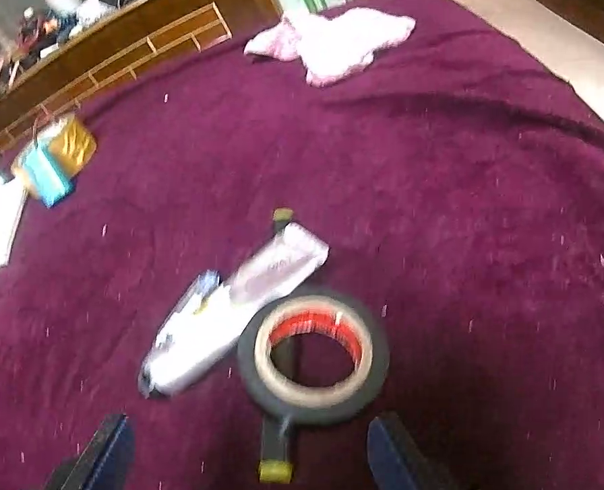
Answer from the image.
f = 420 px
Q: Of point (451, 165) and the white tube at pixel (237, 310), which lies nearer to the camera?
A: The white tube at pixel (237, 310).
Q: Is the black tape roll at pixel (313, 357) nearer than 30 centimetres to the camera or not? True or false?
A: True.
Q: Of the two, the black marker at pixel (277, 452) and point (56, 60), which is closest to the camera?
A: The black marker at pixel (277, 452).
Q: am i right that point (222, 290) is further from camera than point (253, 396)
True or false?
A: True.
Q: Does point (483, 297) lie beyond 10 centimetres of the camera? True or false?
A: True.
